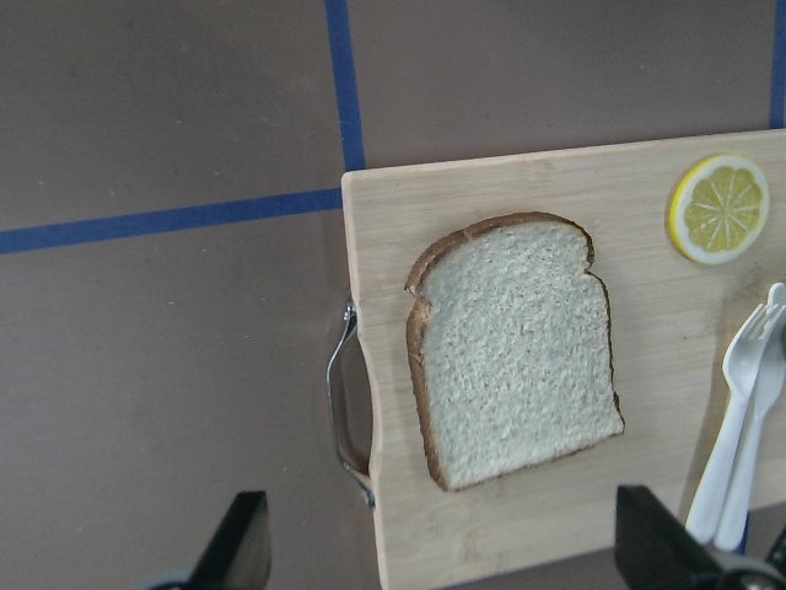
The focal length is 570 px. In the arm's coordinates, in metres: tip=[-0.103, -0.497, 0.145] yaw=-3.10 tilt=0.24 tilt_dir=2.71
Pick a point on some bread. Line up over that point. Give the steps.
Bread: at (509, 328)
Where the gripper would land: (364, 357)
Gap right in the picture: about 0.073 m
Gap up in the picture: about 0.011 m
Picture right, in the arm's axes = (cos(yaw), sin(yaw)) = (cos(-3.10), sin(-3.10)) = (-0.999, -0.042)
Picture up, in the arm's axes = (-sin(yaw), cos(yaw)) = (0.042, -0.999)
Move = gap right * picture right + gap up * picture up = 0.073 * (-0.999, -0.042) + 0.011 * (0.042, -0.999) = (-0.072, -0.014) m
Target = tip + move = (-0.103, -0.497) + (-0.072, -0.014) = (-0.175, -0.511) m
Length of the move = sqrt((-0.072)^2 + (-0.014)^2) = 0.073 m
Lined up before moving (within 0.02 m)? 0.073 >= 0.02, so no
